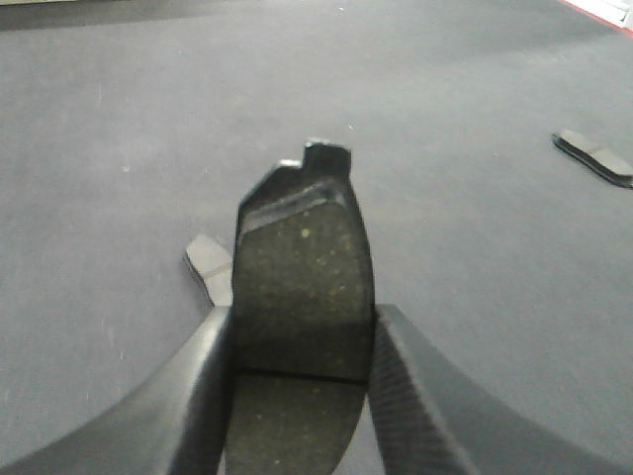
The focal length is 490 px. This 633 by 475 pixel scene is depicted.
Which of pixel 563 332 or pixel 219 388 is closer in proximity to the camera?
pixel 219 388

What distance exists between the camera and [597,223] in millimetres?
509

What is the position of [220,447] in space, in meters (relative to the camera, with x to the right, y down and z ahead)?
(-0.019, 0.052, 0.112)

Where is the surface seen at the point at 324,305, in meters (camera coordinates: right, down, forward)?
(0.005, 0.022, 0.124)

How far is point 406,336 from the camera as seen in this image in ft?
0.354

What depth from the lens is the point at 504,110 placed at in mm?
673

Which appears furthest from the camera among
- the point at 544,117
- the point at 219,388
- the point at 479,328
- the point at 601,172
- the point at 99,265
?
the point at 544,117

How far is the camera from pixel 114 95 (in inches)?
26.39

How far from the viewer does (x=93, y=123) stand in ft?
2.023

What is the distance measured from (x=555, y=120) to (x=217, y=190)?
46.1 cm

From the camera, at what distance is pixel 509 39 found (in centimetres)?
86.1

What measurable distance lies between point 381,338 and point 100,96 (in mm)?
655

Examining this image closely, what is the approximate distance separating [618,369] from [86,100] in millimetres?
666

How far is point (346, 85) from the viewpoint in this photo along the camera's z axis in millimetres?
713

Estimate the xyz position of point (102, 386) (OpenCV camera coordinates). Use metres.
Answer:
(-0.148, 0.125, 0.362)

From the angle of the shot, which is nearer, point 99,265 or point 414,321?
point 414,321

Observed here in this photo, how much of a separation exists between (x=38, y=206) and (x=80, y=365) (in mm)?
204

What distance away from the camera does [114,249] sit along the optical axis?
45.9 cm

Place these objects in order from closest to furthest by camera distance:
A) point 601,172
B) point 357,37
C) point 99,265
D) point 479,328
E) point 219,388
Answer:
1. point 219,388
2. point 479,328
3. point 99,265
4. point 601,172
5. point 357,37

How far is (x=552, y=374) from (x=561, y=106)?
44.2 centimetres

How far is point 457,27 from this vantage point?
894 mm

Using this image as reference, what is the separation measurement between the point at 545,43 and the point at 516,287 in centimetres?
59.2

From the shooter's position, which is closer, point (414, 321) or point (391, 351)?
point (391, 351)
